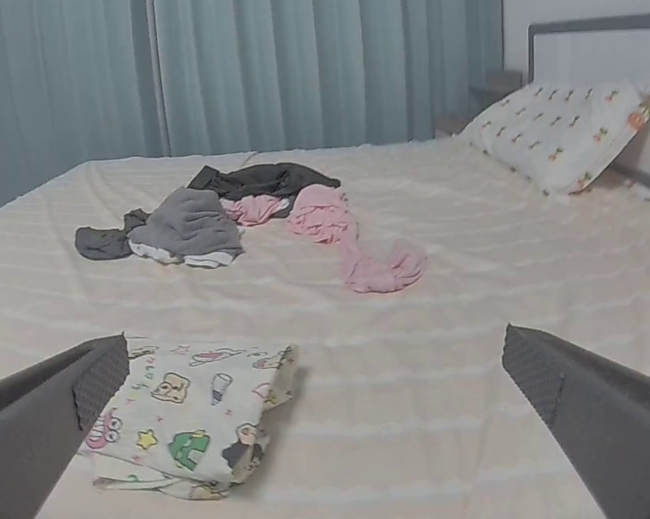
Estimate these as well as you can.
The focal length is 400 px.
What's the range from the camera to the point at column 578, row 166? Answer in a sentence. Answer: The camera's distance to the point at column 578, row 166 comes out to 35.4 inches.
What's the range from the camera to the point at column 437, row 111? Answer in a sentence. Answer: The camera's distance to the point at column 437, row 111 comes out to 72.5 inches.
What's the range from the camera to the point at column 464, row 60? Answer in a sentence. Answer: The camera's distance to the point at column 464, row 60 comes out to 67.6 inches.
What's the range from the camera to the point at column 482, row 304? Answer in a sentence. Answer: The camera's distance to the point at column 482, row 304 comes out to 23.8 inches.
What's the range from the camera to the point at column 209, row 268? Answer in a sentence. Answer: The camera's distance to the point at column 209, row 268 comes out to 29.6 inches.
What's the range from the camera to the point at column 586, row 45? Answer in a sentence. Answer: The camera's distance to the point at column 586, row 45 comes out to 40.6 inches.
I'd like the distance from the camera to the point at column 92, row 22. Answer in a sentence. Answer: The estimated depth of the point at column 92, row 22 from the camera is 59.5 inches.
How far is the point at column 437, row 111 away from the point at column 92, row 22? Reply in plain English. Answer: Straight-line distance, the point at column 437, row 111 to the point at column 92, row 22: 70.0 inches.
